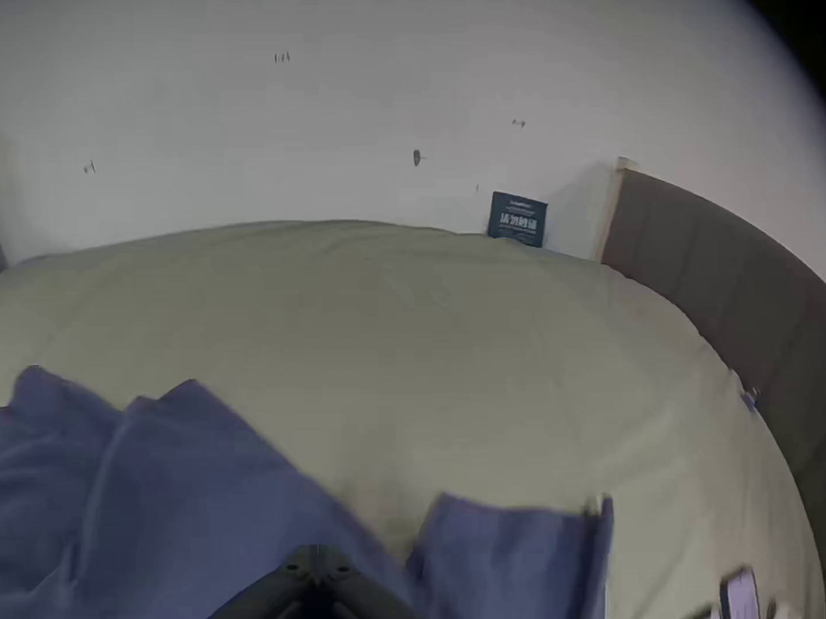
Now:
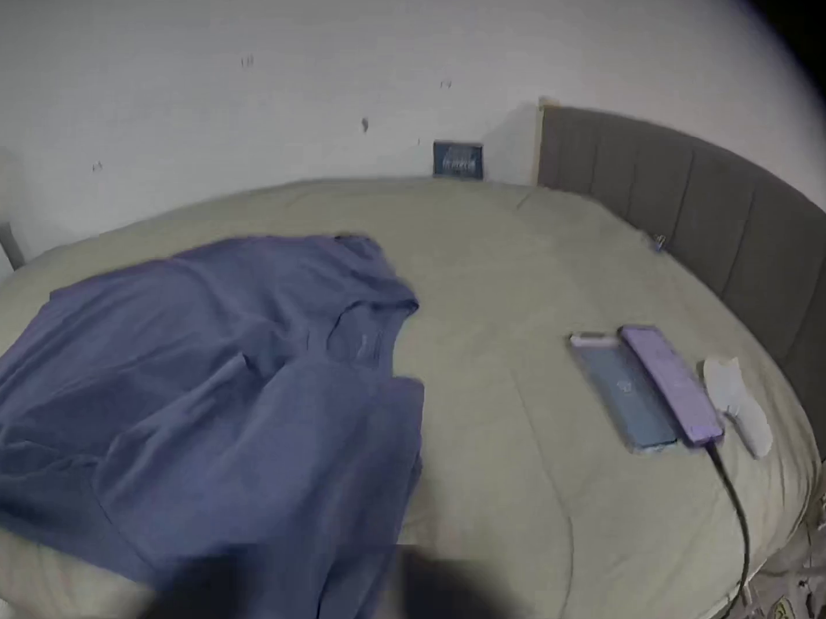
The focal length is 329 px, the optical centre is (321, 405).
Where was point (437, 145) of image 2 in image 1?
[497, 196]
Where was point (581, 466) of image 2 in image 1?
out of view
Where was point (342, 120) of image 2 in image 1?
[389, 147]
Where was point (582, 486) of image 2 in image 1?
out of view
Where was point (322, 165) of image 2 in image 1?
[357, 202]
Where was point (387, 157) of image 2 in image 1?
[437, 202]
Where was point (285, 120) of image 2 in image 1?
[319, 137]
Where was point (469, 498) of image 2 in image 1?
out of view
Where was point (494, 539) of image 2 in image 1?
out of view
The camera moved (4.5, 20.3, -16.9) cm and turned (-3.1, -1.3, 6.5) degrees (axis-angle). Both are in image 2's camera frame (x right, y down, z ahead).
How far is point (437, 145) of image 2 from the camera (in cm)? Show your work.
Same point in image 1: (497, 196)
Lens distortion: too large to triangulate
Depth: about 81.6 cm
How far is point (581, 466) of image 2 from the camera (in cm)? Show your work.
Same point in image 1: out of view, so can't triangulate
Depth: about 18.9 cm
